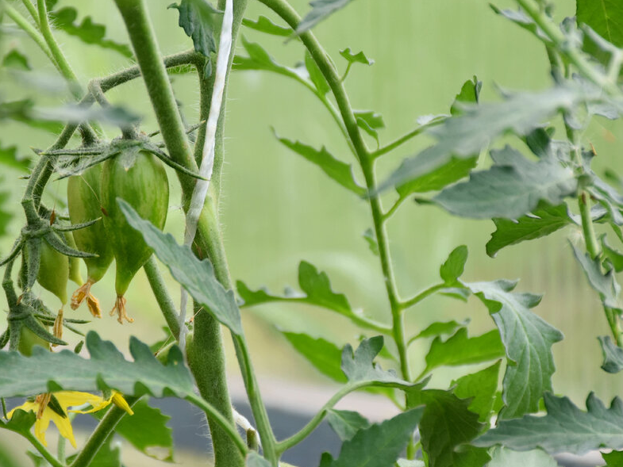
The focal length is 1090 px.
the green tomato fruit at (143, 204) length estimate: 40 mm
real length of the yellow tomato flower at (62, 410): 32 mm
